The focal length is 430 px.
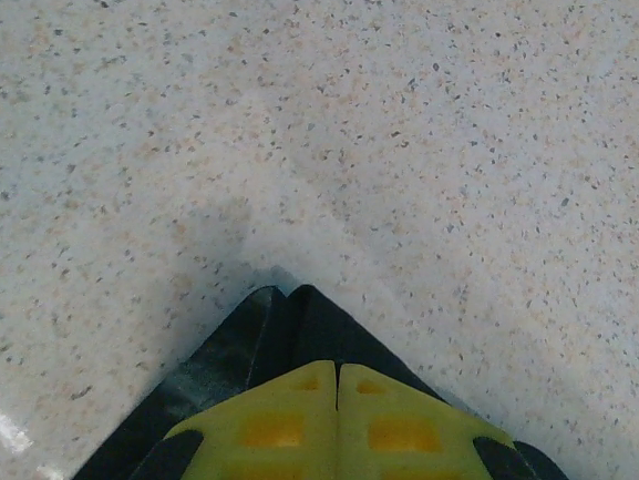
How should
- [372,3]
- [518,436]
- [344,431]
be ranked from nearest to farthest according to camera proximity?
[344,431], [372,3], [518,436]

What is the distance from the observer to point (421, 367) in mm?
204

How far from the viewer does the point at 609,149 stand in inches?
8.99

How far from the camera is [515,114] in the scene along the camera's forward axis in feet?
0.700

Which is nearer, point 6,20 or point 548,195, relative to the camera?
point 6,20

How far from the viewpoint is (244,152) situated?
0.182 metres

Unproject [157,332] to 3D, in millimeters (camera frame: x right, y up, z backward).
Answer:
(-65, -37, -176)

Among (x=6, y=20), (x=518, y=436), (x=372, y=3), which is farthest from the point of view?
(x=518, y=436)

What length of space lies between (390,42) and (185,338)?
0.522 feet

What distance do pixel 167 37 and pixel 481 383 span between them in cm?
21.2

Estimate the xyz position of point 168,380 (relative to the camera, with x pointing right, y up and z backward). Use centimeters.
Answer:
(-5.8, -5.4, -16.7)

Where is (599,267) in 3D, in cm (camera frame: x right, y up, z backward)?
(15.2, -1.5, -22.9)

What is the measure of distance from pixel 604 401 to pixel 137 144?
268 mm

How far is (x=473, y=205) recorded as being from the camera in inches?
8.22

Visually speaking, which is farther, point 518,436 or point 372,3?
point 518,436

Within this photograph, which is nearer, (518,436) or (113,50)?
(113,50)

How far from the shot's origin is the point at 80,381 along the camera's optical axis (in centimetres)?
16.9

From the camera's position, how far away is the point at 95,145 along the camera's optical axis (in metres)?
0.168

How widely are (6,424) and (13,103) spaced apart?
120 millimetres

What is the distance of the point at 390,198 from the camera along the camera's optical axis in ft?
0.651

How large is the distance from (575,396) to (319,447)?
221 millimetres

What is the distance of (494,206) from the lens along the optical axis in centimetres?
21.2

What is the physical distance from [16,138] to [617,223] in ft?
0.944
